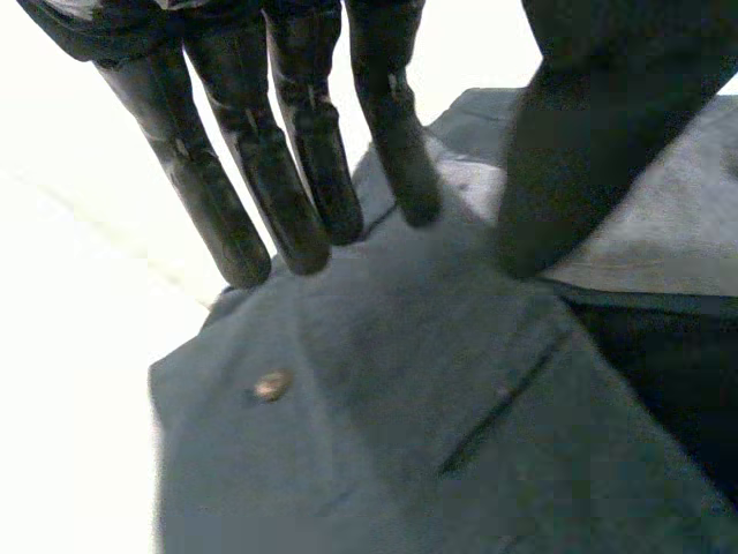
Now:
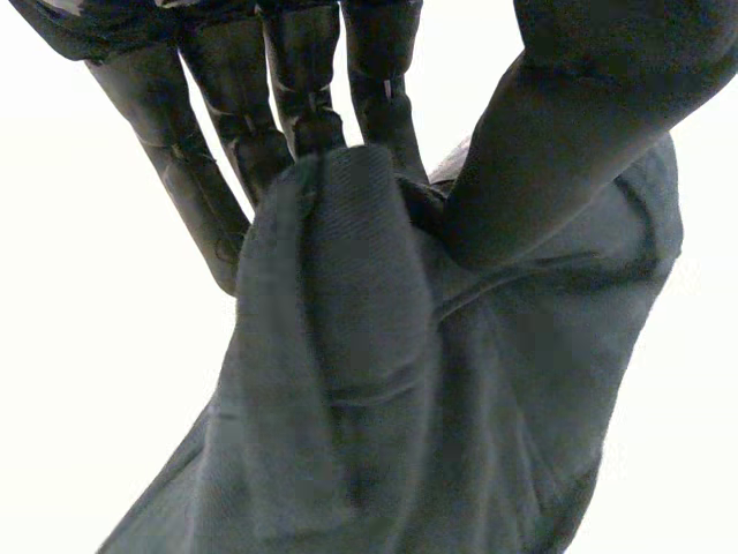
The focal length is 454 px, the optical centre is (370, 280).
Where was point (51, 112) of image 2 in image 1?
out of view
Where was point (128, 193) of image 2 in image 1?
out of view
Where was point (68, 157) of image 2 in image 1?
out of view
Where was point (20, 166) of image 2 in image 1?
out of view
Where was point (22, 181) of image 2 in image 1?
out of view
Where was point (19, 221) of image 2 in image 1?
out of view
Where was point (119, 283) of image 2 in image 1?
out of view
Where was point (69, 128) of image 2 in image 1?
out of view
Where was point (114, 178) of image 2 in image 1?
out of view
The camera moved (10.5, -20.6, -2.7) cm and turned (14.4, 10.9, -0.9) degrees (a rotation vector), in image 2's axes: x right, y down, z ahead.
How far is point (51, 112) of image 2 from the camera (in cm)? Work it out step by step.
Match in image 1: out of view, so can't triangulate
Depth ≈ 48.2 cm
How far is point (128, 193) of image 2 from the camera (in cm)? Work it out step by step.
Match in image 1: out of view, so can't triangulate
Depth ≈ 51.6 cm
